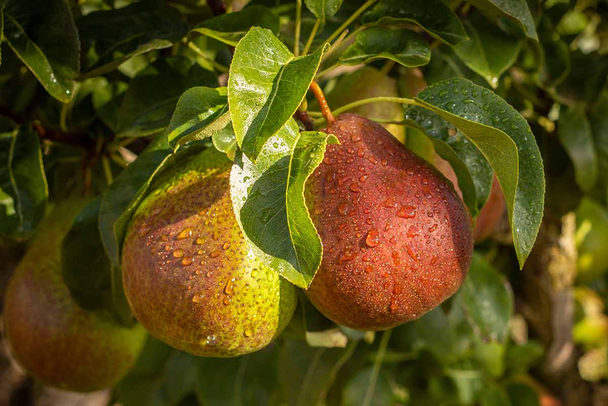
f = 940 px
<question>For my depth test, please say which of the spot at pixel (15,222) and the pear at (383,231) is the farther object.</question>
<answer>the spot at pixel (15,222)</answer>
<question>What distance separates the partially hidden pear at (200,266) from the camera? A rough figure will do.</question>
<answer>about 15 inches</answer>
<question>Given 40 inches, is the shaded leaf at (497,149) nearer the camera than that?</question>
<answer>yes</answer>
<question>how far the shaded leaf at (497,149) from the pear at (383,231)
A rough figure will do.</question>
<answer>about 2 inches</answer>
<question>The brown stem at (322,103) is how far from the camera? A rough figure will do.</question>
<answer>about 16 inches</answer>
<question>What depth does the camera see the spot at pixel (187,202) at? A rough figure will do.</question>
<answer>about 16 inches</answer>
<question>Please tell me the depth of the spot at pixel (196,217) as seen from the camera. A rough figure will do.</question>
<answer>about 15 inches</answer>
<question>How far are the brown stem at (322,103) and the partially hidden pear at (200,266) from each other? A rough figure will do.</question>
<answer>about 4 inches</answer>
